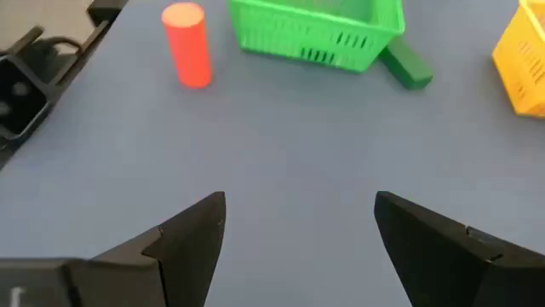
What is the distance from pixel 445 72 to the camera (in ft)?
0.930

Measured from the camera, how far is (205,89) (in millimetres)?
244

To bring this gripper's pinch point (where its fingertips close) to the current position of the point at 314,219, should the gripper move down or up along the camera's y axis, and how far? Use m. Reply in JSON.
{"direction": "down", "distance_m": 0.026}

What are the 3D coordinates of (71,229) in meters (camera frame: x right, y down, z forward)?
(-0.128, 0.047, 0.174)

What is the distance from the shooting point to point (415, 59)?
0.879 ft

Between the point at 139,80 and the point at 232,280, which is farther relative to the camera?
the point at 139,80

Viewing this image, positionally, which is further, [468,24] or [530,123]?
[468,24]

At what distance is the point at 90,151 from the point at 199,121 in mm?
83

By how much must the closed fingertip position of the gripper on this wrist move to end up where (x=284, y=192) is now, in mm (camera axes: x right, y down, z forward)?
(-2, 8, 90)

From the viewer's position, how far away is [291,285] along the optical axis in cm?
16.8

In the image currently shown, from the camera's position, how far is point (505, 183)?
219 mm

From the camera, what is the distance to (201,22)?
20.0 centimetres

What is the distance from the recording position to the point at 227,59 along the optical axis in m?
0.267

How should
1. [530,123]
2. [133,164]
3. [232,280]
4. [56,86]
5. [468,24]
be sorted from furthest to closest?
[468,24], [530,123], [56,86], [133,164], [232,280]

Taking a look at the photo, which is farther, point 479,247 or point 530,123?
point 530,123

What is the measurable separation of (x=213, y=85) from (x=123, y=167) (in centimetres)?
10.2

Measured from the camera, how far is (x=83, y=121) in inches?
8.53

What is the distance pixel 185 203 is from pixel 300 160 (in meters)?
0.090

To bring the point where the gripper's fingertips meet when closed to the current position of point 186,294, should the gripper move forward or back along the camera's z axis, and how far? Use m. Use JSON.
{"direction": "back", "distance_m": 0.038}

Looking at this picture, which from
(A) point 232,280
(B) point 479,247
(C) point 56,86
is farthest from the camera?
(C) point 56,86

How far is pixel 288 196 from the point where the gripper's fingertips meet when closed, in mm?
90

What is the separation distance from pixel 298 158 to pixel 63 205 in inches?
6.51

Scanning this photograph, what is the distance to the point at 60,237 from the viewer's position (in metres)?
0.171

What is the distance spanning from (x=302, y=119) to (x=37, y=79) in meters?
0.202

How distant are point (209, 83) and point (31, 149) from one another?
14.2cm

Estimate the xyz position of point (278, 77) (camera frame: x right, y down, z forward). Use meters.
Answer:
(0.005, -0.073, 0.259)

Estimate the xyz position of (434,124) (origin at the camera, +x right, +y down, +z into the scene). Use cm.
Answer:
(14.5, -2.8, 24.6)
